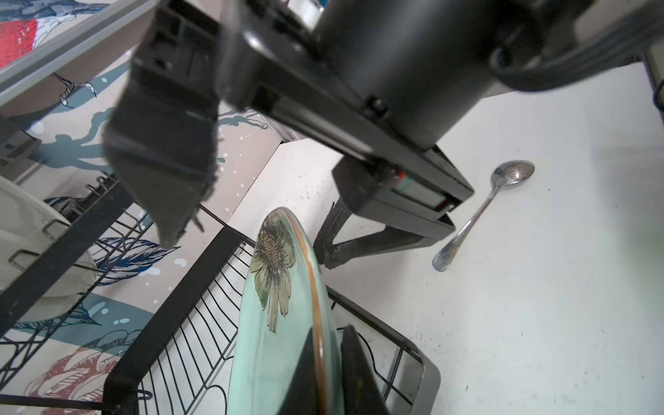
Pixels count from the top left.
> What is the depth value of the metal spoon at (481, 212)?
around 27.2 cm
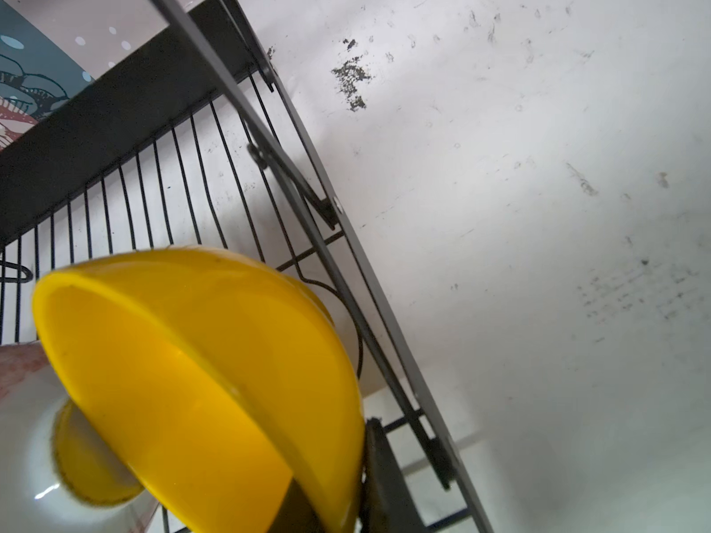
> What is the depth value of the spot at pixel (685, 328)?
around 13.3 cm
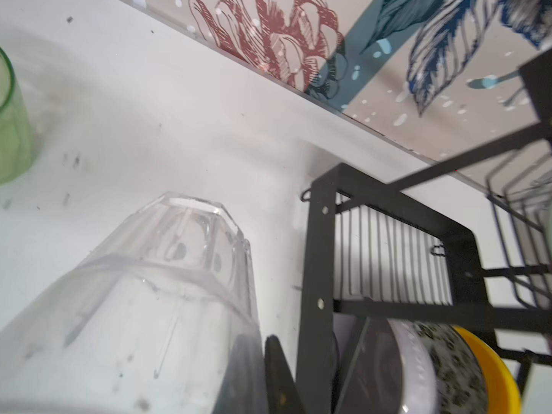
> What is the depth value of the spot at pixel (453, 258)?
around 44.2 cm
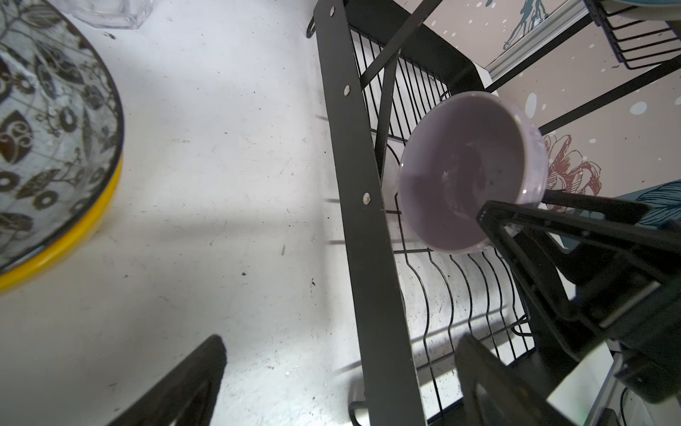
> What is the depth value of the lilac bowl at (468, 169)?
around 21.7 cm
